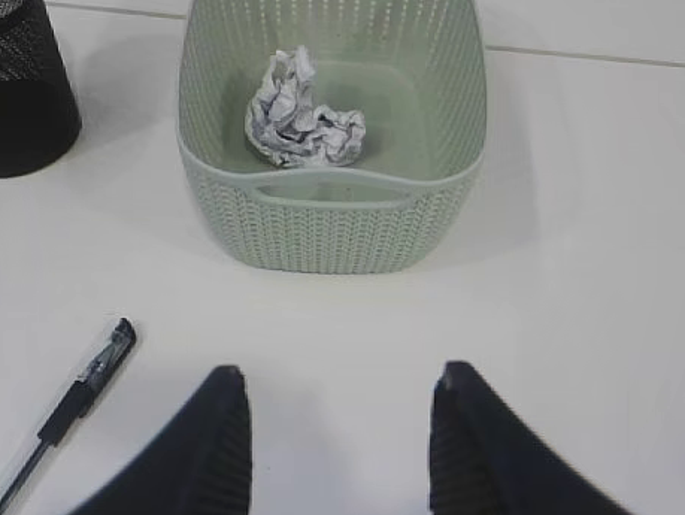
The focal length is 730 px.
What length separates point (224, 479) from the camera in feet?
0.314

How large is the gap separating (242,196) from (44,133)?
16.6 centimetres

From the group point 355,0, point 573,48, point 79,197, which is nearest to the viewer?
point 79,197

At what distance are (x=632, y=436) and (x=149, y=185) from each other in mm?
296

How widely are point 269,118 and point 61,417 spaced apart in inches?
7.59

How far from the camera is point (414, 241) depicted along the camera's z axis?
0.368m

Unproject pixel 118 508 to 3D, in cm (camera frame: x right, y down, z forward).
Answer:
(-2.3, 2.6, 7.8)

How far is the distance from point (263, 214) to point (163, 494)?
268 millimetres

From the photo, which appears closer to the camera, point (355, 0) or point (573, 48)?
point (355, 0)

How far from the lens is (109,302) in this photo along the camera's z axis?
390mm

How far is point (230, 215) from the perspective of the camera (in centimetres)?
35.5

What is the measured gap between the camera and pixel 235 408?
0.101 metres

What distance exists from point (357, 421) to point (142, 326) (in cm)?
12.2

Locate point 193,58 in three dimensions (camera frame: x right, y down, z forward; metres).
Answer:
(-0.080, -0.107, 0.392)

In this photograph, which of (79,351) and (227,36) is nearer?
(79,351)

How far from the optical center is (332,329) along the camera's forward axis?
0.385 m

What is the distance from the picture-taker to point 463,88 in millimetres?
407

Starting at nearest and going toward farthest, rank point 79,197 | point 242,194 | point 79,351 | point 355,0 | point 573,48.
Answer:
point 242,194, point 79,351, point 79,197, point 355,0, point 573,48

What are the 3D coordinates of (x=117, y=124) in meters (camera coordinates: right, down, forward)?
(-0.144, -0.085, 0.467)

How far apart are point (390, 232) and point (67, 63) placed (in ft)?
0.925

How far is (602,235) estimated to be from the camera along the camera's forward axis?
426 mm

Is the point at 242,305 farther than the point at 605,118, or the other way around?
the point at 605,118

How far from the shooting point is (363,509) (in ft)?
1.086
